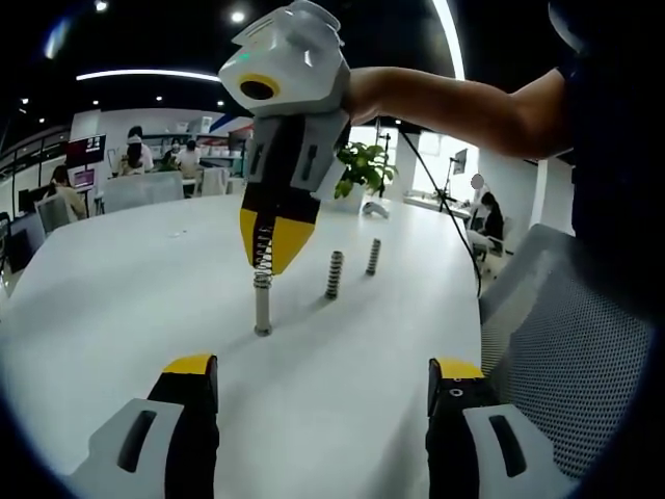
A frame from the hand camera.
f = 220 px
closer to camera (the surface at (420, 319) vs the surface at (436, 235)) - the surface at (420, 319)
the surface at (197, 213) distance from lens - 24.9 inches
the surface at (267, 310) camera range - 7.2 inches
